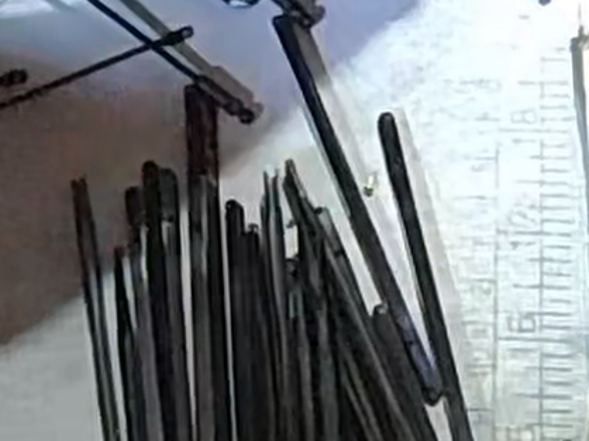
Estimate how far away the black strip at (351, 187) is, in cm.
25.9
